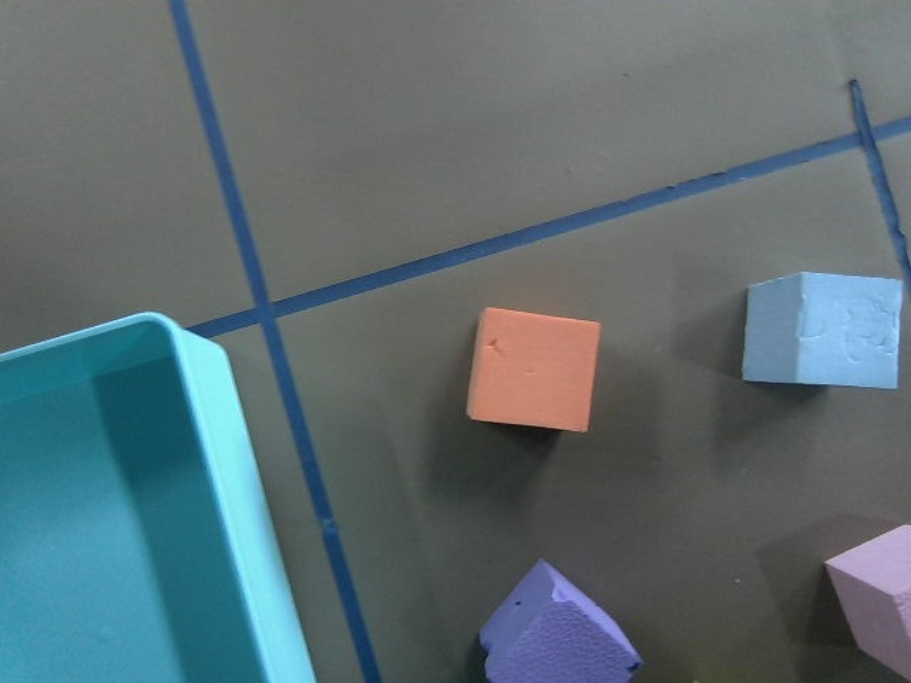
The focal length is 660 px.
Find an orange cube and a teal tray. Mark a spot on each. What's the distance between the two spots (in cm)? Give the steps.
Orange cube: at (533, 369), depth ≈ 35.4 cm
Teal tray: at (144, 572), depth ≈ 39.4 cm
Gap in the image plane ≈ 25.8 cm
Depth gap = 39.4 - 35.4 = 4.0 cm
Total distance = √(gap in the image plane² + depth gap²) = √(25.8² + 4.0²) = 26.1 cm
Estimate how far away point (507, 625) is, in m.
0.375
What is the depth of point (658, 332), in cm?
41.8
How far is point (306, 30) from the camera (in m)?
0.413
